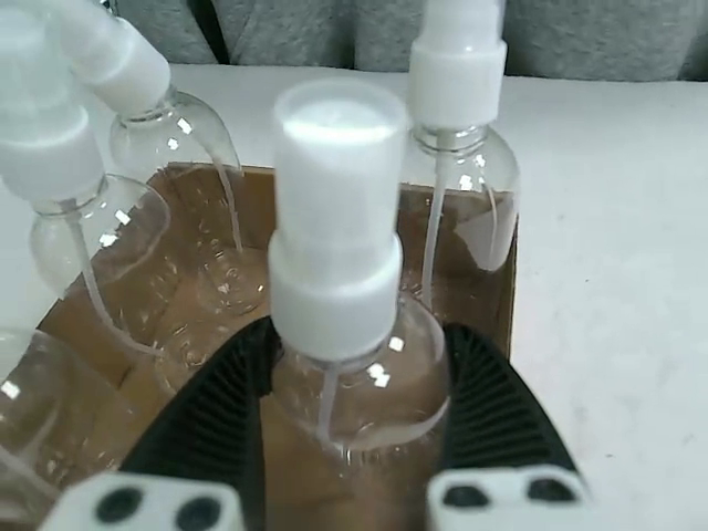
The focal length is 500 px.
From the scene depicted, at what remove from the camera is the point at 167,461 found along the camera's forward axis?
0.081 meters
